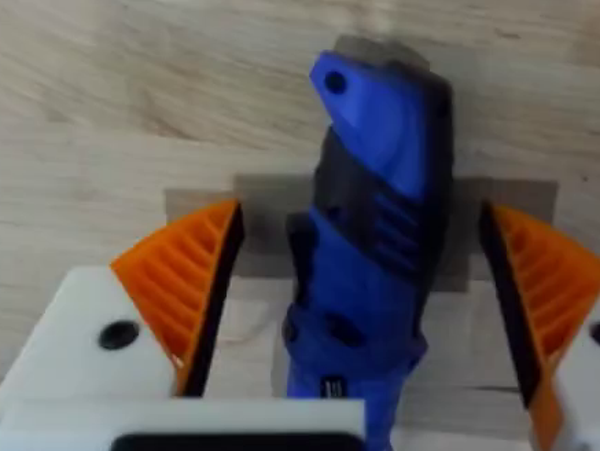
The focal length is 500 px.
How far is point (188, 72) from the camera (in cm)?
18.4
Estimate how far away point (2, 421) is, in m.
0.087
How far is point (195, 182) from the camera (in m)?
0.200
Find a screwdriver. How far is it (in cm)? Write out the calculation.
Pixel: (367, 234)
Opposite edges: (290, 241), (437, 264)
Span in pixels = sqrt((437 - 290)**2 + (264 - 241)**2) = 149 px
Actual span ~ 5.2 cm
Depth = focal length * actual span / span in pixels = 500 * 5.2 / 149 = 17.4 cm
